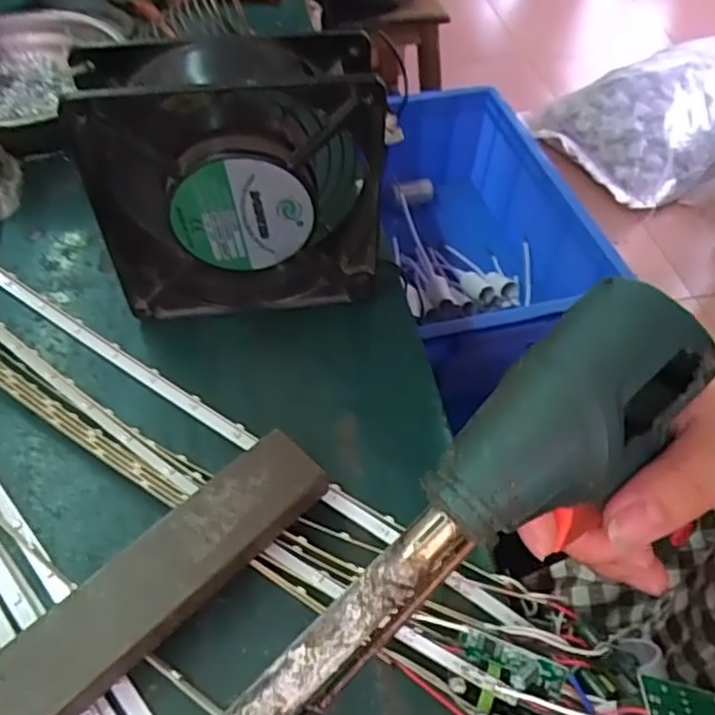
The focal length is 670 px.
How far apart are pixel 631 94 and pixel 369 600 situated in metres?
1.937

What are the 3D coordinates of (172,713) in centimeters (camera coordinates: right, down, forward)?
(-6.1, 11.7, 22.0)

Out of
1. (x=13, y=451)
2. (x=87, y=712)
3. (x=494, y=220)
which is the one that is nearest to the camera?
(x=87, y=712)

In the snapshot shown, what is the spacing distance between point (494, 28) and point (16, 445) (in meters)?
2.674

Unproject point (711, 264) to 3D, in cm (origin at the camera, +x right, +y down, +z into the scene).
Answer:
(93.8, -24.7, 177.8)

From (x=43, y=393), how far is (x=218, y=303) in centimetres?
9.0

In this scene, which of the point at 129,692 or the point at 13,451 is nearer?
the point at 129,692

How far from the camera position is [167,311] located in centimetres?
32.4

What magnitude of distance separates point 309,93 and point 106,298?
0.511 feet

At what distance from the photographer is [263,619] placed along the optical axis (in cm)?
23.8

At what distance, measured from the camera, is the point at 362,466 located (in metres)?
0.279

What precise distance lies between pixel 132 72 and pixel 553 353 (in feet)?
0.635

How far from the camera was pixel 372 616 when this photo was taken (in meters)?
0.177

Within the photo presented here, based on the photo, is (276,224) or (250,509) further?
(276,224)

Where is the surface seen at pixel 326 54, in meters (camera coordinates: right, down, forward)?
(-0.013, -0.122, 0.272)

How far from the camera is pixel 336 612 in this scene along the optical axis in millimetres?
178

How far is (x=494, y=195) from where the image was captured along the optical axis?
1.144 metres

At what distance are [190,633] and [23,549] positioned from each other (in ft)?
0.236

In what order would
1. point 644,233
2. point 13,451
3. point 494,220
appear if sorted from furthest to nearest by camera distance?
1. point 644,233
2. point 494,220
3. point 13,451

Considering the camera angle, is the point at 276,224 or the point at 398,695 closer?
the point at 398,695

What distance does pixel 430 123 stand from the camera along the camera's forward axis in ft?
3.703

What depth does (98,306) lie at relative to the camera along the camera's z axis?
1.094 ft

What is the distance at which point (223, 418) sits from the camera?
29.0 cm
